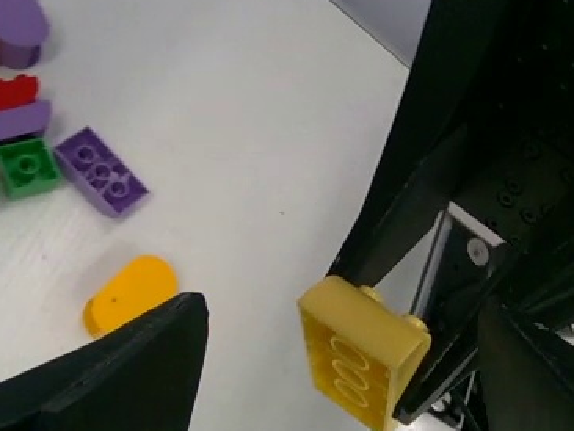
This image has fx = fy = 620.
Operator: A person stands opposite the camera, facing it. Is 'reach right from the green brick at <27, 163>' the right advice for getting the yellow brick at <364, 351>?
Robot: no
Operator: If someone denied that the yellow brick at <364, 351> is nearer the camera than the green brick at <27, 163>, would they be wrong or right?
Robot: wrong
Operator: If this image were rotated a full 360 degrees, on which side of the green brick at <27, 163> would the yellow brick at <364, 351> be, left or right?
Robot: right
